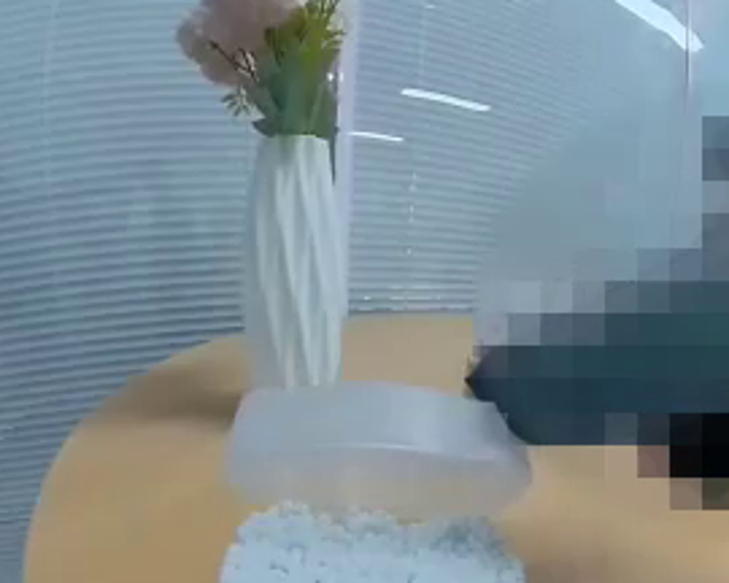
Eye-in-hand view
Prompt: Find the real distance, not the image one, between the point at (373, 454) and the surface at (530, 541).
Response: 16.4 cm.

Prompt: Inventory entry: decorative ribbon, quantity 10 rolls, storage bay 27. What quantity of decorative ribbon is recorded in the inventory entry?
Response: The recorded quantity of decorative ribbon is 10 rolls.

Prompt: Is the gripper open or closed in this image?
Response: It cannot be determined from this image whether the gripper is open or closed.

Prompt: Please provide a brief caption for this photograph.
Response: White vase of flowers on a table

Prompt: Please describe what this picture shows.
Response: The picture shows a ridged white vase holding pink flowers and greenery on a light wooden table, with a translucent whitish object and a bumpy white object in front of it, window blinds behind, and a pixelated area on the right.

